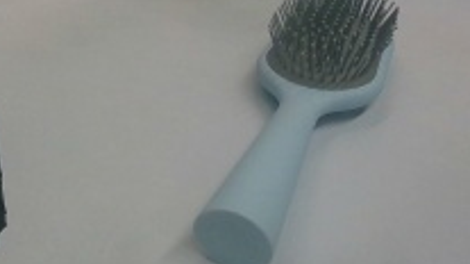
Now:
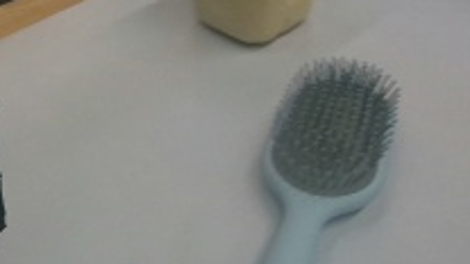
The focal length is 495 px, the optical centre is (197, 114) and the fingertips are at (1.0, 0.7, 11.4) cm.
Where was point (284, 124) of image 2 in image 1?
[282, 29]
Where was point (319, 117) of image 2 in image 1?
[316, 23]
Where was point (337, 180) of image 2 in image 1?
[335, 76]
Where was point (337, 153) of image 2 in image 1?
[335, 53]
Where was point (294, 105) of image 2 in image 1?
[290, 15]
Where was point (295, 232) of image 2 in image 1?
[288, 117]
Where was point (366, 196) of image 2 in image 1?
[365, 95]
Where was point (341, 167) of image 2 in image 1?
[339, 64]
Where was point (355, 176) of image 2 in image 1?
[353, 73]
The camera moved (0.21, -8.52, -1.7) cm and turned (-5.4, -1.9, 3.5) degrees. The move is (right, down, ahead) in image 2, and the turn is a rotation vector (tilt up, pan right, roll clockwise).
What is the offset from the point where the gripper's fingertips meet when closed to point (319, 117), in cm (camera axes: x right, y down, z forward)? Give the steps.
In image 1: (316, 23)
Lens distortion: small
Corrected for the turn = (316, 23) rotated by (5.4, 1.9, -3.5) degrees = (329, -35)
Disparity in y = -35 − 117 = -152 px
Pixels from centre = -35 − 114 = -149 px
Depth = (focal length × move down − pixels from centre × move ahead) / disparity = (495 × (-8.52) − (-149) × (-1.7)) / (-152) = (-4217.4 − 253.3) / (-152) = -4470.7 / (-152) = 29.4 cm
Right of the camera = (x − centre x) × depth / focal length = (319 − 197) × 29.4 / 495 = 7.2 cm
Down from the camera = (y − centre y) × depth / focal length = (117 − 114) × 29.4 / 495 = 0.2 cm
From the fingertips = (right, down, depth) − fingertips = (7.2, 0.2, 29.4) − (1.0, 0.7, 11.4) = (6.2, -0.5, 18.0) cm
Would closing now pinch that exact spot? no
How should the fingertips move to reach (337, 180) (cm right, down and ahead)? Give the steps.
In image 1: (335, 76)
Lens distortion: small
Corrected for the turn = (335, 76) rotated by (5.4, 1.9, -3.5) degrees = (351, 19)
Disparity in y = 19 − 180 = -161 px
Pixels from centre = 19 − 114 = -95 px
Depth = (focal length × move down − pixels from centre × move ahead) / disparity = (495 × (-8.52) − (-95) × (-1.7)) / (-161) = (-4217.4 − 161.5) / (-161) = -4378.9 / (-161) = 27.2 cm
Right of the camera = (x − centre x) × depth / focal length = (337 − 197) × 27.2 / 495 = 7.7 cm
Down from the camera = (y − centre y) × depth / focal length = (180 − 114) × 27.2 / 495 = 3.6 cm
From the fingertips = (right, down, depth) − fingertips = (7.7, 3.6, 27.2) − (1.0, 0.7, 11.4) = (6.7, 2.9, 15.8) cm
Would closing now pinch that exact spot? no
